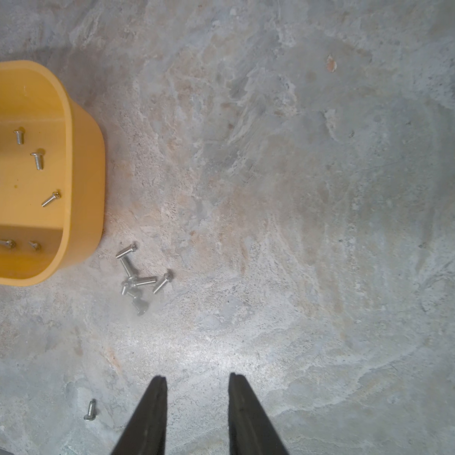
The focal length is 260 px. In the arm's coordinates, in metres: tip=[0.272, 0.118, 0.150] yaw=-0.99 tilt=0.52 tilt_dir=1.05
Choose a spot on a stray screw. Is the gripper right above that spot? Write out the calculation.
Stray screw: pixel (167, 280)
Spot straight below the gripper: (238, 300)
Error right in the picture ≈ -0.069 m
Error up in the picture ≈ 0.014 m
Picture right, in the arm's axes = (cos(yaw), sin(yaw)) = (cos(-0.99), sin(-0.99)) = (0.549, -0.836)
Picture up, in the arm's axes = (-sin(yaw), cos(yaw)) = (0.836, 0.549)
Move = error right × picture right + error up × picture up = -0.069 × (0.549, -0.836) + 0.014 × (0.836, 0.549) = (-0.026, 0.065) m
Goal = tip + move = (0.272, 0.118) + (-0.026, 0.065) = (0.246, 0.183) m
Distance to move = √((-0.026)² + 0.065²) = 0.070 m
Lined up (within 0.02 m)? 0.070 ≥ 0.02, so no
